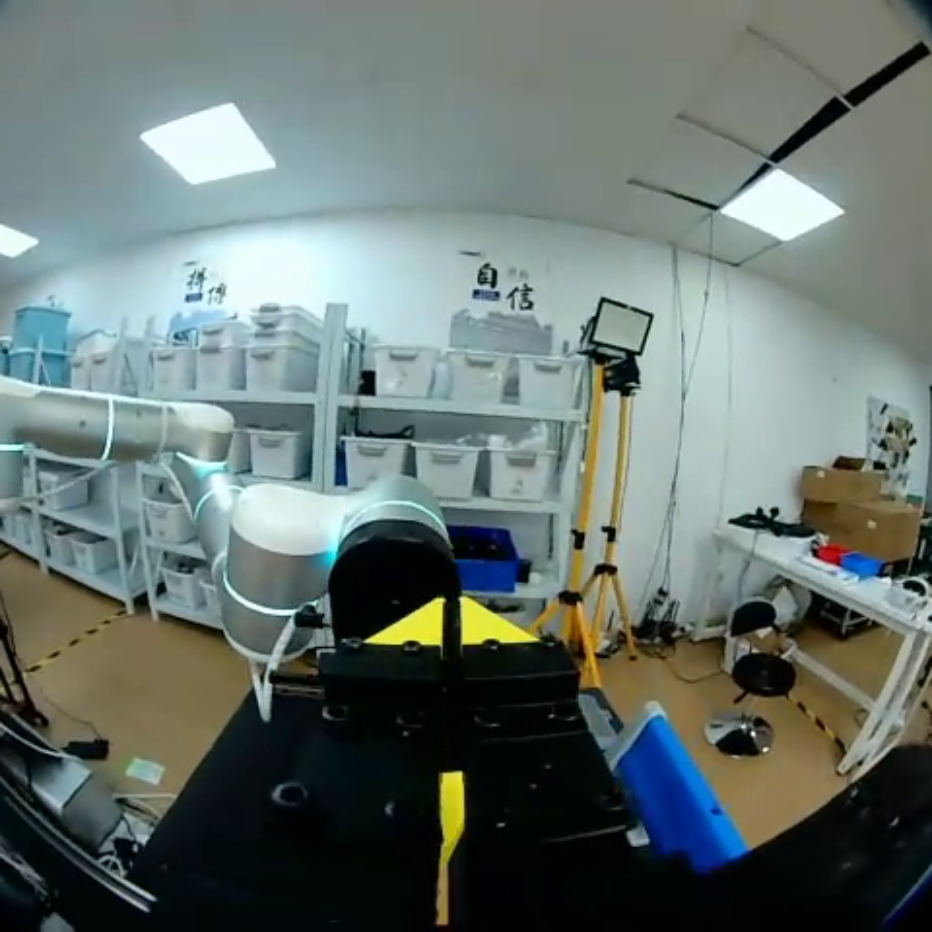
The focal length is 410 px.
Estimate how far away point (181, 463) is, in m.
0.559
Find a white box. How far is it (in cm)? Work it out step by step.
Pixel: (375, 457)
Endpoints: (346, 463), (404, 463)
Size in pixels = 404 - 346 = 58 px
Actual size ≈ 25.9 cm
Depth = focal length * actual size / size in pixels = 410 * 25.9 / 58 = 183.1 cm
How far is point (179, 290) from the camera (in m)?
2.264
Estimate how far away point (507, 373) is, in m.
1.900
